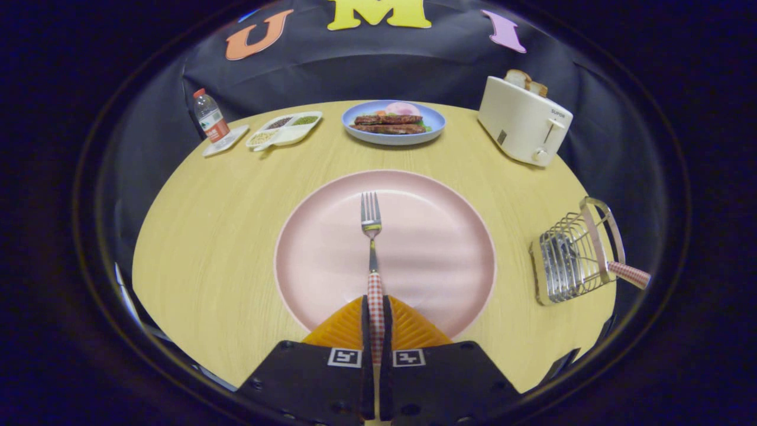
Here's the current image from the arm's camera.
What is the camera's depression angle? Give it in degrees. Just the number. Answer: 53
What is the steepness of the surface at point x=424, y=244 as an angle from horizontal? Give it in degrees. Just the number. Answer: 2
